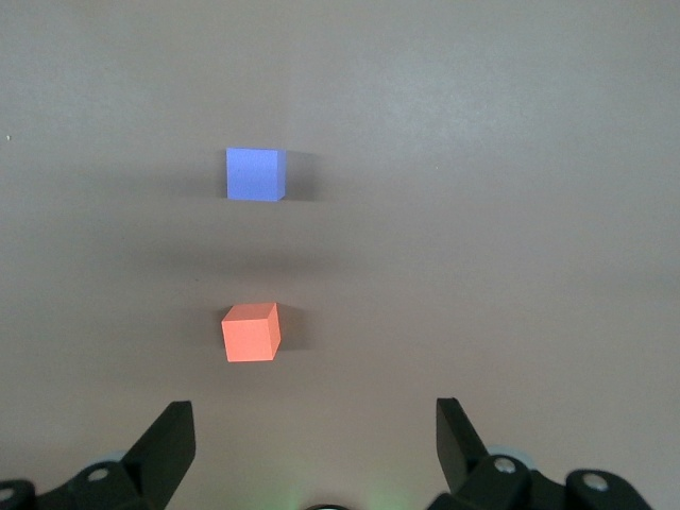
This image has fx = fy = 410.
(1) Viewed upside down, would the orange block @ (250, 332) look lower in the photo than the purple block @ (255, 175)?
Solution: no
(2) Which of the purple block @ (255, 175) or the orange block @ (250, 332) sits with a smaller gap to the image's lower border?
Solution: the orange block
